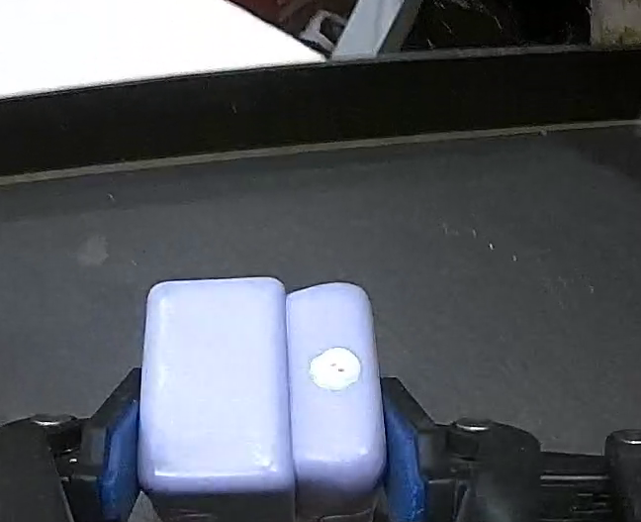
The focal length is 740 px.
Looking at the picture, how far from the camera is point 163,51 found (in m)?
0.263

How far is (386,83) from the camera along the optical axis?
8.62 inches

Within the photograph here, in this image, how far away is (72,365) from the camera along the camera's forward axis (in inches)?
7.58

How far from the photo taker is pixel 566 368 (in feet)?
0.632

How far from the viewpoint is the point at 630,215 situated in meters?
0.221

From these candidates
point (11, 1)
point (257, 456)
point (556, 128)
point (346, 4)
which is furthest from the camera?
point (346, 4)

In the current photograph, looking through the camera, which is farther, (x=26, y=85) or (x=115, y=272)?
(x=26, y=85)

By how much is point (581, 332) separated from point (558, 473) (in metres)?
0.115

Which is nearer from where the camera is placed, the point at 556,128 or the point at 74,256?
the point at 74,256

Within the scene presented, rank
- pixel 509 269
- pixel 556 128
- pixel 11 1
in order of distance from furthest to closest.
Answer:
pixel 11 1
pixel 556 128
pixel 509 269

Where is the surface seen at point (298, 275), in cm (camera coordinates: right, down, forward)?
(-0.6, 0.4, 20.9)

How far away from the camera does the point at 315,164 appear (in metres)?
0.230

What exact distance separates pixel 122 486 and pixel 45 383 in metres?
0.100

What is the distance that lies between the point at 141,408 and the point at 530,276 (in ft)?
0.429

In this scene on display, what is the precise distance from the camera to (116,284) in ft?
0.679

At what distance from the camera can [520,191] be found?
0.741 ft

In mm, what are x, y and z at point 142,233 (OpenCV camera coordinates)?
(-53, -8, 217)

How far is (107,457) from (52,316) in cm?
11.4

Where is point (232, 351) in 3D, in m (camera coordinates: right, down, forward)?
(-0.014, 0.015, 0.120)

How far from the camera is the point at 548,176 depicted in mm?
229

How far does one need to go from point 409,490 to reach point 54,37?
0.240 m

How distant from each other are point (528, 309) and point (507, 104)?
69 millimetres

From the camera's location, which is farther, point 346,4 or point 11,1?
point 346,4
